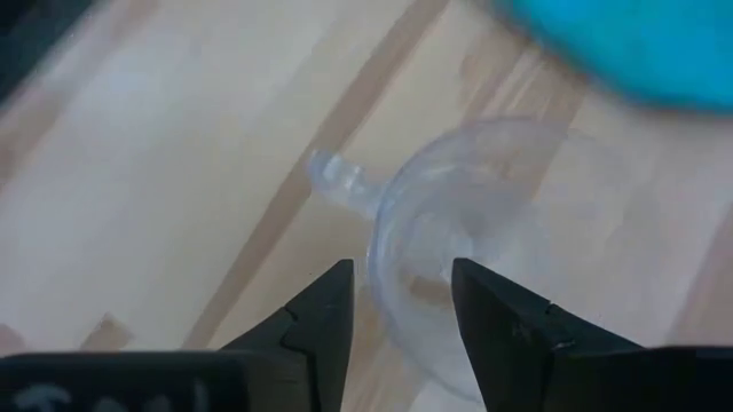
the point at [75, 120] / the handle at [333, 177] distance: 127mm
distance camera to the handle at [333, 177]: 179mm
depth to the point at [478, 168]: 184mm
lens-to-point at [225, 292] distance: 168mm
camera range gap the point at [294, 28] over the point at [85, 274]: 27mm
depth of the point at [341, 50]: 191mm
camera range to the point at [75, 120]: 176mm
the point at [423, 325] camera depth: 171mm
